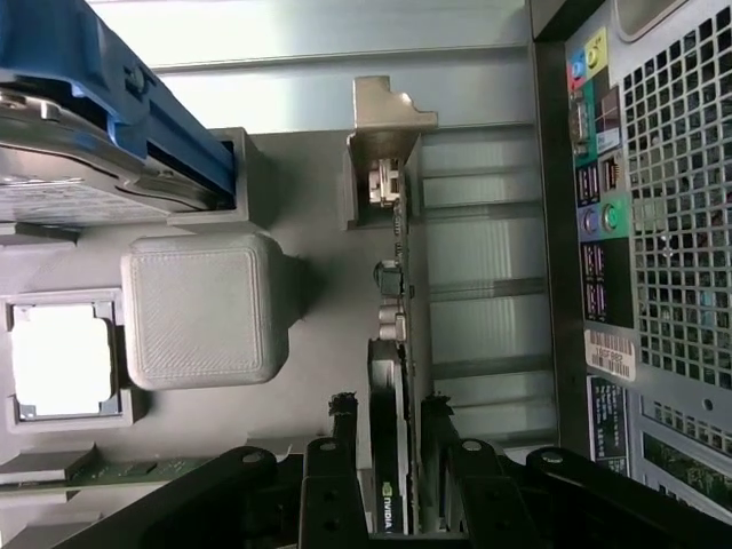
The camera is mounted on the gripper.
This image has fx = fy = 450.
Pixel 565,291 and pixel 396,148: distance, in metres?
About 0.134 m apart.
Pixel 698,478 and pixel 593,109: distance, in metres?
About 0.153 m apart.
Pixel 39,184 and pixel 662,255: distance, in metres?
About 0.200 m apart.
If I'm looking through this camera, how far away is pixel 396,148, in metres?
About 0.124 m.
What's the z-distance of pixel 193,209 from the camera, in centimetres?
Its depth is about 17.9 cm.
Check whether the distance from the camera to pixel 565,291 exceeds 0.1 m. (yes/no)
Yes.
